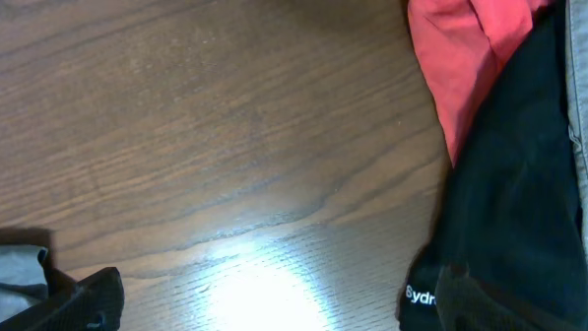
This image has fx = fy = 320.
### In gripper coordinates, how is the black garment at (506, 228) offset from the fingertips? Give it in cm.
Right: 16.8cm, down: 6.0cm, forward: 12.5cm

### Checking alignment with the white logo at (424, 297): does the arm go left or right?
Right

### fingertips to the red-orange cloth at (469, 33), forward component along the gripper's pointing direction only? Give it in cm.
Around 17.3cm

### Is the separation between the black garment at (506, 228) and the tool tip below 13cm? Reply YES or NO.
NO

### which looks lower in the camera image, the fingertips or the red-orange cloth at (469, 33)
The fingertips

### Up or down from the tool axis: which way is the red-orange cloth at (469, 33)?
Up

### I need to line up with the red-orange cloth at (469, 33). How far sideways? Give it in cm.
Right: 13.4cm

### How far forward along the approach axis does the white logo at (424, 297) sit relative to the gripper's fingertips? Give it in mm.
Around 117mm

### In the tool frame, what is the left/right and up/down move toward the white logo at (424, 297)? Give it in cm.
Right: 11.6cm, down: 12.0cm

